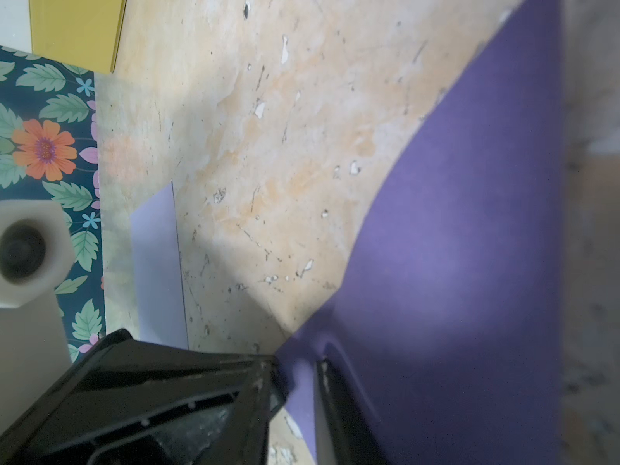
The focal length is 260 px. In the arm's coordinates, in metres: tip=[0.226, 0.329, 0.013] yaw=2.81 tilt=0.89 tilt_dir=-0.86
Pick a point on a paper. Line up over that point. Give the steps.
Paper: pixel (465, 241)
Spot straight below the gripper: (302, 365)
Gap right in the image: about 0.053 m
Gap up in the image: about 0.050 m
Image right, in the arm's axes = (cos(yaw), sin(yaw)) = (cos(2.81), sin(2.81)) = (-0.946, 0.326)
Image up, in the arm's axes = (-sin(yaw), cos(yaw)) = (-0.326, -0.946)
Move = gap right * image right + gap up * image up = 0.053 * (-0.946, 0.326) + 0.050 * (-0.326, -0.946) = (-0.066, -0.030) m
Goal = tip + move = (0.226, 0.329) + (-0.066, -0.030) = (0.160, 0.299) m
Distance to move = sqrt((-0.066)^2 + (-0.030)^2) = 0.072 m
Lined up before moving (within 0.02 m)? 0.072 >= 0.02, so no
